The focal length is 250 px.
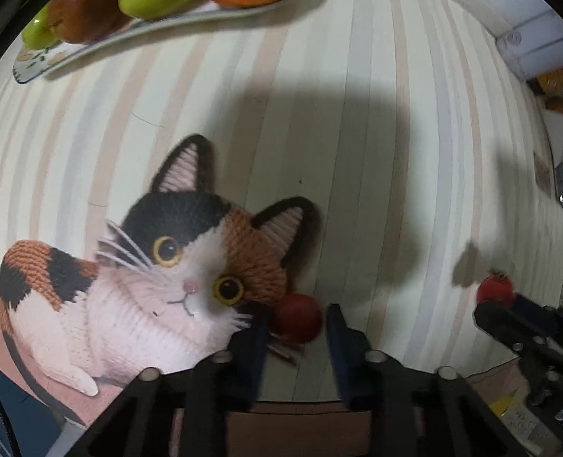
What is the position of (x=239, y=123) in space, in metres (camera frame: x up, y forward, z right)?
(0.056, 0.120, -0.023)

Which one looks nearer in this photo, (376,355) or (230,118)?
(376,355)

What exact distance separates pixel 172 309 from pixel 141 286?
21 mm

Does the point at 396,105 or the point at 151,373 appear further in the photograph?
the point at 396,105

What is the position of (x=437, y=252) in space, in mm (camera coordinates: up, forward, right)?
(-15, 141, 105)

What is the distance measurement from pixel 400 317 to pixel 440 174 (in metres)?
0.10

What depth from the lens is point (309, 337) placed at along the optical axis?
114mm

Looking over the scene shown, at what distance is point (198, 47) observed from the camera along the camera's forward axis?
0.12m

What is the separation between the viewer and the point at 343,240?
0.13m

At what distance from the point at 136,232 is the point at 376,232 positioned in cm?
13.2

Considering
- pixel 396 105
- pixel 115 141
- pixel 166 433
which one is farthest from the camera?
pixel 396 105

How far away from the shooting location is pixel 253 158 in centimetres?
12.2

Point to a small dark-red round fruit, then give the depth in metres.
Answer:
(298, 322), 0.113 metres

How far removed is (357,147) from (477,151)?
0.396ft

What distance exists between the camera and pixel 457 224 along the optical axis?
143 millimetres

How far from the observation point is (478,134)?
148 millimetres

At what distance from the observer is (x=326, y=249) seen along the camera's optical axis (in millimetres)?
128

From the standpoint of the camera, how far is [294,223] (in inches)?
4.94
